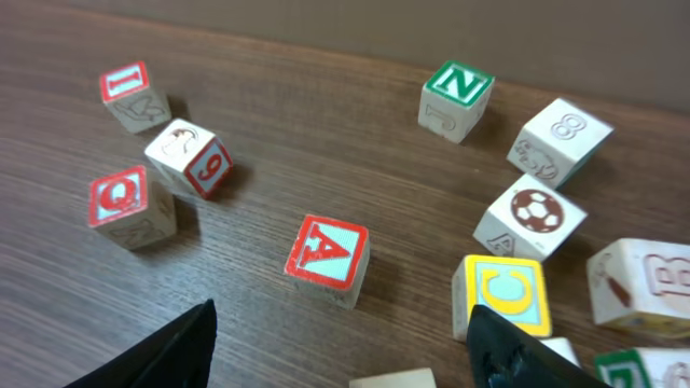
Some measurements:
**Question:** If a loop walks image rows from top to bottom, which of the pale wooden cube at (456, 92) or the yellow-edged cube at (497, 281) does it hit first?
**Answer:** the pale wooden cube

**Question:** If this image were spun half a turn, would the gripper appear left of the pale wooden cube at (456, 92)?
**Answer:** no

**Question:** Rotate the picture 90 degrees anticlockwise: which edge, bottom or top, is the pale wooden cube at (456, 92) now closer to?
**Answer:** top

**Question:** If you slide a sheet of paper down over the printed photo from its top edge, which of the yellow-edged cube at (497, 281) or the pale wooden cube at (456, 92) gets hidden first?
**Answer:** the pale wooden cube

